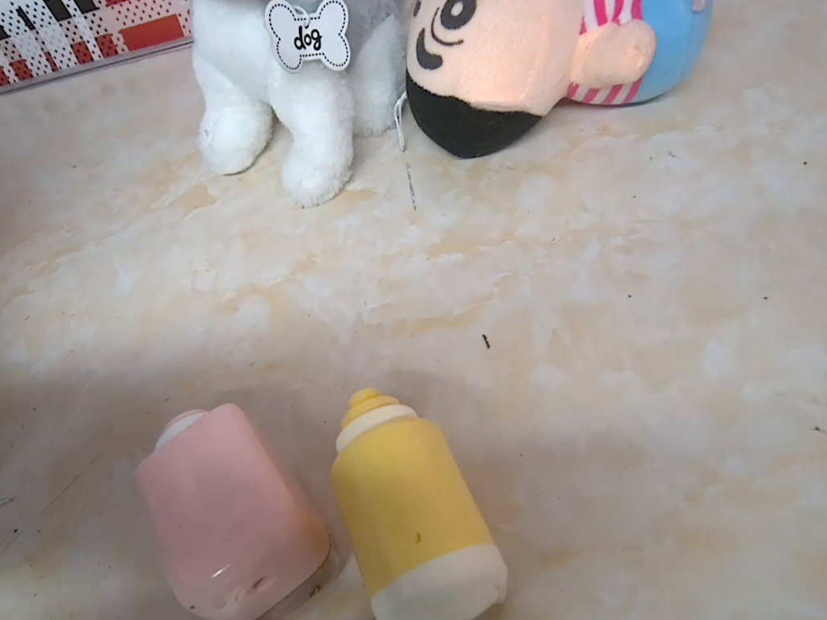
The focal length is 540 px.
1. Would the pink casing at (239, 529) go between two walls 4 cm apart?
No
